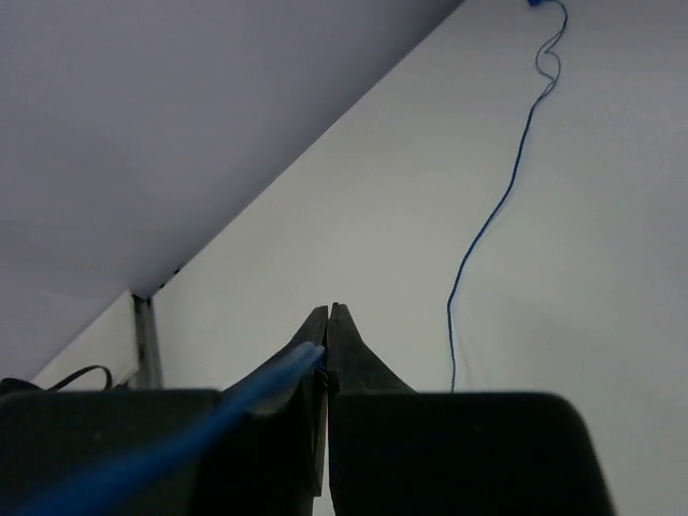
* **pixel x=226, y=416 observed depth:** 36 millimeters
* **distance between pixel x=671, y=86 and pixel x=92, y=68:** 573 millimeters
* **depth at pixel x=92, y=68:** 495 millimeters
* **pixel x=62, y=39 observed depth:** 473 millimeters
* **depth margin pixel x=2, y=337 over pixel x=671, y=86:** 291 millimeters
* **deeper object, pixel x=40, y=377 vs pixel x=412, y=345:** pixel x=40, y=377
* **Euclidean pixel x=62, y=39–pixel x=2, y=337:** 407 millimeters
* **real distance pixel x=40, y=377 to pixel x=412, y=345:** 611 millimeters
